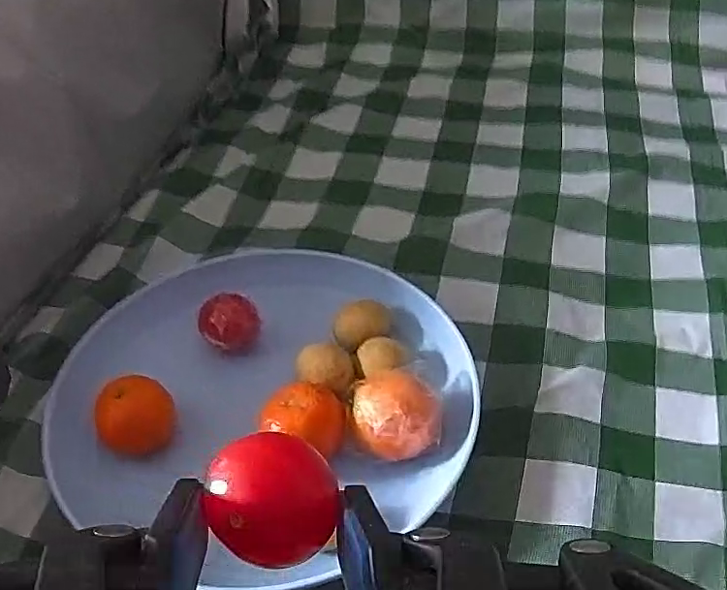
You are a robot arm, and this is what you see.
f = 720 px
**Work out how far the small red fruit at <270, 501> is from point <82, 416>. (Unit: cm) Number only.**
21.9

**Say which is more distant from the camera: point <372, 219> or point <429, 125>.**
point <429, 125>

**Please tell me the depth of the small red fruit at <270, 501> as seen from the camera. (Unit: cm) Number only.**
12.4

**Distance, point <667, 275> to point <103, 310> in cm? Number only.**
31.4

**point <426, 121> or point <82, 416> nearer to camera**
point <82, 416>

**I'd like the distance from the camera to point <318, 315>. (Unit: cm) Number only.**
36.3

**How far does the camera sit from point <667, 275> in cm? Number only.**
38.4

